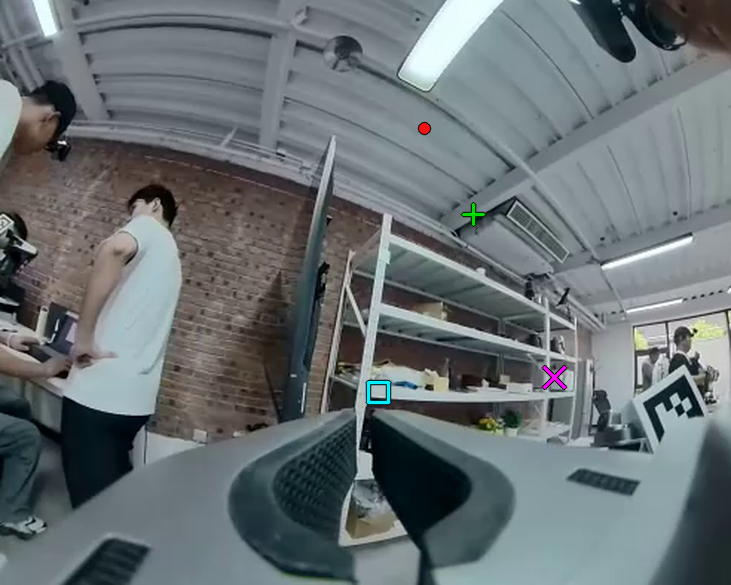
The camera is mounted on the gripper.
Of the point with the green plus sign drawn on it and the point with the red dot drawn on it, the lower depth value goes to the point with the red dot drawn on it.
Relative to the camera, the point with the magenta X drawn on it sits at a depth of 2.06 m.
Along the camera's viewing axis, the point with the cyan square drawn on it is 1.04 m out.
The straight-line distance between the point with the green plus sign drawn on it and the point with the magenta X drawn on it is 2.10 m.
